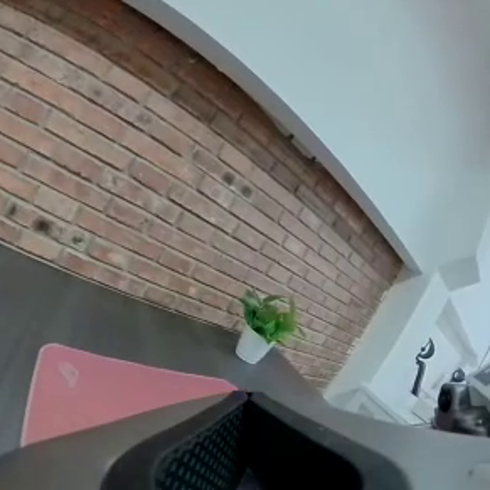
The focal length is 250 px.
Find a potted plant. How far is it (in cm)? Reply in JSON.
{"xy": [270, 317], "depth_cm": 74.7}
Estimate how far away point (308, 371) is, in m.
1.23
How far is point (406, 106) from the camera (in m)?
0.80
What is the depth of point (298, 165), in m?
0.82
